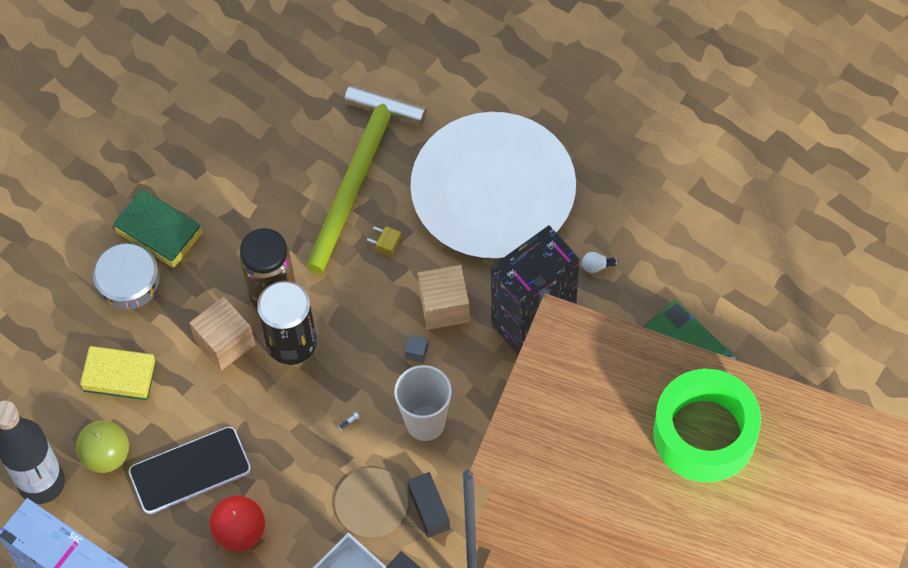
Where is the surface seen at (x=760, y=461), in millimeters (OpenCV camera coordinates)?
(323, 187, 2332)

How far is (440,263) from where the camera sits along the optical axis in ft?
9.562

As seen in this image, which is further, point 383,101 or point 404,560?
point 383,101

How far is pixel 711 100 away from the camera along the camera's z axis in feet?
9.886

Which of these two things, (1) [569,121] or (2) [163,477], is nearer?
(2) [163,477]

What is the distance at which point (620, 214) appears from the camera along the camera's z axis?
2.941 m

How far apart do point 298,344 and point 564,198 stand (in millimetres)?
415

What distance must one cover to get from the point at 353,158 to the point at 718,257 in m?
0.504

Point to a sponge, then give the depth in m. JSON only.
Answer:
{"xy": [157, 228], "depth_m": 2.917}

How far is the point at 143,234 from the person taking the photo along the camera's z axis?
2.914 metres

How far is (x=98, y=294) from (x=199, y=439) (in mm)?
249

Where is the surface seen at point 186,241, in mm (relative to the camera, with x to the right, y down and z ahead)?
(-352, -56, 2909)

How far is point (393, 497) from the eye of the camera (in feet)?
9.090

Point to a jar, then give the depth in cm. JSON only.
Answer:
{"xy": [264, 261], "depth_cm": 277.3}

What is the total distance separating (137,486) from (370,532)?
30.1 cm

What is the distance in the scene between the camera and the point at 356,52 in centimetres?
305.8

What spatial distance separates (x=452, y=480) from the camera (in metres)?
2.783

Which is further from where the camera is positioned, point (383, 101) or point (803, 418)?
point (383, 101)

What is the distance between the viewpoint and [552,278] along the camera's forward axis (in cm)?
271.2
